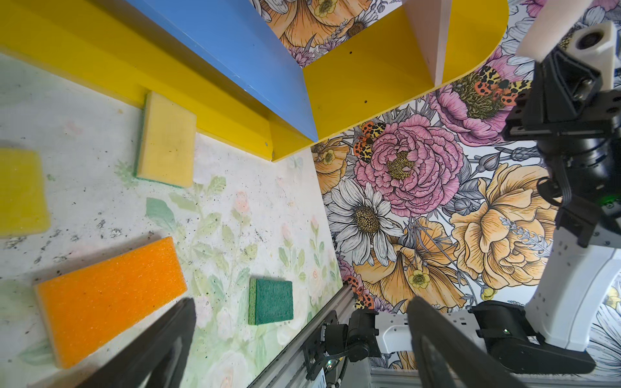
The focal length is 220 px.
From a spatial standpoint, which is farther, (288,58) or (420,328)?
(288,58)

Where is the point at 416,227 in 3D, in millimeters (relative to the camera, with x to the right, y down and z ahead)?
(402, 135, 767)

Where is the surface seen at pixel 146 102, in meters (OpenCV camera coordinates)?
(-0.215, -0.108, 0.300)

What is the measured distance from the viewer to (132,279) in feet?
0.765

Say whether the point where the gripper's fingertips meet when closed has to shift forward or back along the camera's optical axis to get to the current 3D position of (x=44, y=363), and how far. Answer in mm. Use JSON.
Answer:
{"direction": "forward", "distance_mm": 87}

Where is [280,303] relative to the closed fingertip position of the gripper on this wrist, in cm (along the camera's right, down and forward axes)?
(-4.2, 16.5, 33.7)

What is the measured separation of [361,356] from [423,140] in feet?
2.173

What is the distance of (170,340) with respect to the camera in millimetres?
75

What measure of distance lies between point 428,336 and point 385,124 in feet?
2.805

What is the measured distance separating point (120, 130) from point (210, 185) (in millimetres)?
143

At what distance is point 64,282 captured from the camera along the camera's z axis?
19.0cm

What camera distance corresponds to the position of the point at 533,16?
0.666m

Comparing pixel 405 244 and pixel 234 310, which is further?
pixel 405 244

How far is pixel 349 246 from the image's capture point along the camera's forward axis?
870 mm

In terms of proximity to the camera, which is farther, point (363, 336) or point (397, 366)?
point (397, 366)

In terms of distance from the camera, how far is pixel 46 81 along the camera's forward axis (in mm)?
232

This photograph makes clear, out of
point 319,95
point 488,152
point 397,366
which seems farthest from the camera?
point 397,366

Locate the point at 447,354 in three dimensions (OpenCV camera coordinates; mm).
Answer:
(49, 52, 73)

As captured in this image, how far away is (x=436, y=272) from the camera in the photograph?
0.730 m

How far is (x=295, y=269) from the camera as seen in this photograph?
1.789ft

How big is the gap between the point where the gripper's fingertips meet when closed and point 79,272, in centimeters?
23.1

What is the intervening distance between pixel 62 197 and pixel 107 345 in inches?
5.73

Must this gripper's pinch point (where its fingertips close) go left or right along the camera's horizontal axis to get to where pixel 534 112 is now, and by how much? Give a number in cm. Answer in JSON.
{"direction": "right", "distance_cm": 27.7}

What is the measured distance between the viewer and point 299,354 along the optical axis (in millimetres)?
471

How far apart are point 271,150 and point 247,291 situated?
329 millimetres

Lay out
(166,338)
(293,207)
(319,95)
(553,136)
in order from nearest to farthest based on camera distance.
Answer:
1. (166,338)
2. (553,136)
3. (319,95)
4. (293,207)

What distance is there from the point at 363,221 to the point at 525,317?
19.93 inches
